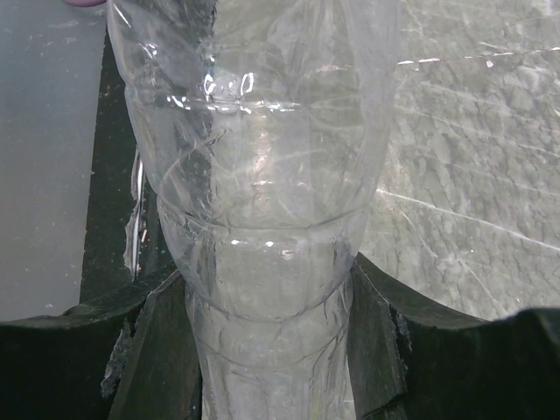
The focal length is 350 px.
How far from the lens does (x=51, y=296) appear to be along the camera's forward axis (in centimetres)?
31.2

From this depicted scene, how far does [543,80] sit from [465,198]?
12.4 centimetres

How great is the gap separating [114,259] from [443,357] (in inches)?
12.46

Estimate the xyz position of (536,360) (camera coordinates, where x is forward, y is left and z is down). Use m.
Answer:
(0.033, -0.024, 0.015)

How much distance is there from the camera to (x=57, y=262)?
12.51 inches

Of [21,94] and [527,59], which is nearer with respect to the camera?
[527,59]

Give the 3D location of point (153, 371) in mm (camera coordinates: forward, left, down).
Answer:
(84, 33, 40)

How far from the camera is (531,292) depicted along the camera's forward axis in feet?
0.85

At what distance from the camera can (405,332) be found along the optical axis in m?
0.06

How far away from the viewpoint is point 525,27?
0.30 metres

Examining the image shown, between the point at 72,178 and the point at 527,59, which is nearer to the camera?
the point at 527,59

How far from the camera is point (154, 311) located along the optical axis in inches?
3.36

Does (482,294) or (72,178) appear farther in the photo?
(72,178)

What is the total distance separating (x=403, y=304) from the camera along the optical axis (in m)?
0.08

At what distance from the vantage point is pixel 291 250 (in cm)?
8.5

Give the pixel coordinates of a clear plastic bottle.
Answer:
[262,175]

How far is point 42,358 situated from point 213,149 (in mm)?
55

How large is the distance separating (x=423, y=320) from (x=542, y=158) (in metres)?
0.28
